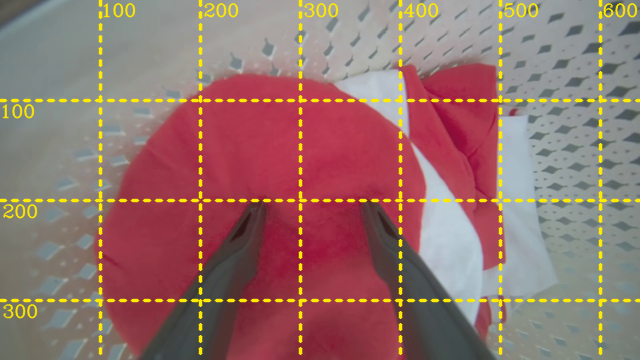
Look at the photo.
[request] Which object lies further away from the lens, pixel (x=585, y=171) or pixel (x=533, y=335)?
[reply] Pixel (x=533, y=335).
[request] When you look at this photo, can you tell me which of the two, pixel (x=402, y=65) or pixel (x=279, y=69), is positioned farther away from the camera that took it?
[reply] Pixel (x=402, y=65).
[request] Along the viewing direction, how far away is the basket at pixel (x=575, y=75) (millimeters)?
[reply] Approx. 109 mm.
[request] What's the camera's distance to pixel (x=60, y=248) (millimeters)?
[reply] Approx. 91 mm.
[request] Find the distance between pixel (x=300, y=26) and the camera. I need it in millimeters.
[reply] Approx. 82 mm.
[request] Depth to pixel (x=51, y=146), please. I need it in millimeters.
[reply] Approx. 74 mm.
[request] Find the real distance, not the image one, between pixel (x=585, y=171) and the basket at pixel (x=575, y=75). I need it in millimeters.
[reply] Approx. 51 mm.
